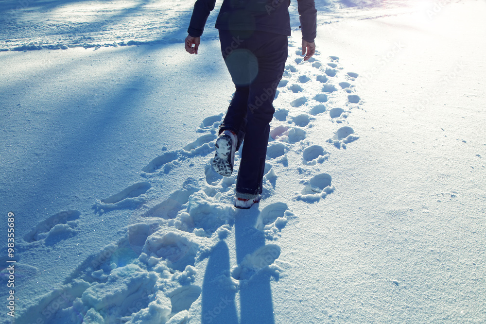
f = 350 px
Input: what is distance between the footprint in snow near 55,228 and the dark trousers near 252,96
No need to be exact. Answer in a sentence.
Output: The real-world distance between the footprint in snow near 55,228 and the dark trousers near 252,96 is approximately 1.1 meters.
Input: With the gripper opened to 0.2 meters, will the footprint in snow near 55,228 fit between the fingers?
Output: yep
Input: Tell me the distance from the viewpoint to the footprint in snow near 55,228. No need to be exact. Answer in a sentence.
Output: Measured from the camera, the footprint in snow near 55,228 is 1.7 meters away.
